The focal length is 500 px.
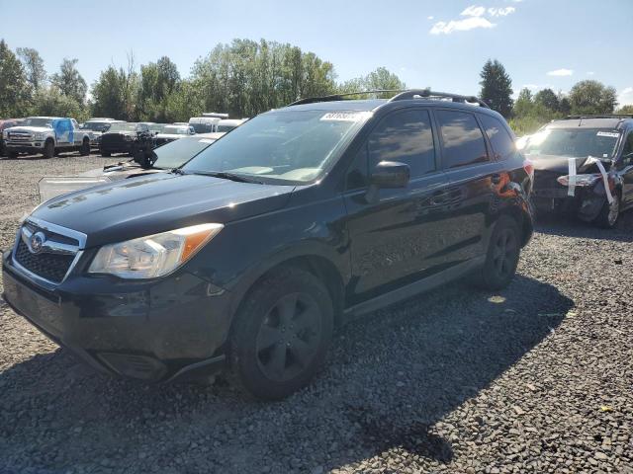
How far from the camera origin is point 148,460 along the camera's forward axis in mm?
2428

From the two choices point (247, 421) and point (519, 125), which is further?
point (519, 125)

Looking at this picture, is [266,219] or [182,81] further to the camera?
[182,81]

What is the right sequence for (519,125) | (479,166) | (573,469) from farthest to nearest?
(519,125), (479,166), (573,469)

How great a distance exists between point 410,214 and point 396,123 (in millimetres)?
696

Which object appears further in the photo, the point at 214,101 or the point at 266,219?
the point at 214,101

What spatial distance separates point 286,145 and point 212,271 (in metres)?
1.43

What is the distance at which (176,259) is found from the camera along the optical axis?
2.46 metres

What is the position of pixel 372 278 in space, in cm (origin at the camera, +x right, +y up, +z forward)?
(38, -28, 337)

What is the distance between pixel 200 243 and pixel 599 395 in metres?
2.59

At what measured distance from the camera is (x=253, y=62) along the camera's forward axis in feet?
186

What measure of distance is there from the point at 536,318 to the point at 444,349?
3.80 feet

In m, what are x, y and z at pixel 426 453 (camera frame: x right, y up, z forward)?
(0.56, -1.09, 2.51)

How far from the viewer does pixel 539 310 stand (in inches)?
178

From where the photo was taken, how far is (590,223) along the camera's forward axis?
8398 millimetres

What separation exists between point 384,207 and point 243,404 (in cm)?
154

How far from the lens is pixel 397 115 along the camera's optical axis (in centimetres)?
374

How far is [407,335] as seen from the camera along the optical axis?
12.9ft

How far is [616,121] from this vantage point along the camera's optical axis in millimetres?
8875

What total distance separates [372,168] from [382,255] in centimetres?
59

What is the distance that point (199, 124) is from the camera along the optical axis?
24797 mm

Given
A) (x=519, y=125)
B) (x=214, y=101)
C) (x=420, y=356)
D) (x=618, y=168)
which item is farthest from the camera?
(x=214, y=101)

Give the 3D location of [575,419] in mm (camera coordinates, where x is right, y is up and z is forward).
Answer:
(1469, -1037, 2830)
